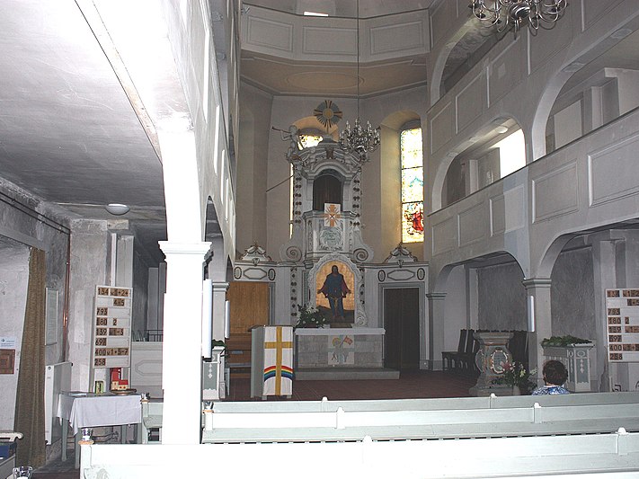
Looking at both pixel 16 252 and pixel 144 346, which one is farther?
pixel 144 346

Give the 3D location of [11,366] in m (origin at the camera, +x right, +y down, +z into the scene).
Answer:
(-3.53, 1.45, 8.19)

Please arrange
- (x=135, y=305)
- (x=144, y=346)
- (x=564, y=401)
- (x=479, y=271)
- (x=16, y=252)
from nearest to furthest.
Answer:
(x=564, y=401) < (x=16, y=252) < (x=144, y=346) < (x=135, y=305) < (x=479, y=271)

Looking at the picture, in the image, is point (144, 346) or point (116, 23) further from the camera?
point (144, 346)

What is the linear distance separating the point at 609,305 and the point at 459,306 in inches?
319

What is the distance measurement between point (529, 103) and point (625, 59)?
170 cm

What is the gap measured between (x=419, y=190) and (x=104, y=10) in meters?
20.0

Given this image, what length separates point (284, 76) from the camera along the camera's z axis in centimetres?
2133

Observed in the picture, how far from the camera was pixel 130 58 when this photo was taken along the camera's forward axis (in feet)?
10.3

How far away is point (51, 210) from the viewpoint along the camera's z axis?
29.2 ft

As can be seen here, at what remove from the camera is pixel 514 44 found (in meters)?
13.3

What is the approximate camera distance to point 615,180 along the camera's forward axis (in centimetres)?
983

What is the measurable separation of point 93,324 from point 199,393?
4.91 meters

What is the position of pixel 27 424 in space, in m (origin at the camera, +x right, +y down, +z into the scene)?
(-3.24, 2.05, 7.94)

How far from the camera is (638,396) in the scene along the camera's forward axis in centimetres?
734

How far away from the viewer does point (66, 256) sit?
31.6 ft

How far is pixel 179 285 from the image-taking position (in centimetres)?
515

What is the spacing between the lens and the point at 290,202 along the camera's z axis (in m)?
22.5

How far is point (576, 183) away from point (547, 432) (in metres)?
6.17

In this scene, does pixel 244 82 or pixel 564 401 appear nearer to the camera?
pixel 564 401

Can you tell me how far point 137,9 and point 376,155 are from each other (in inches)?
790

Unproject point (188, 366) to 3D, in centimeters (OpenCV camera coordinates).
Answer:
(-93, 90, 504)

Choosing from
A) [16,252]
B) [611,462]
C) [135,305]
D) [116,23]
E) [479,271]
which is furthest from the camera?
[479,271]
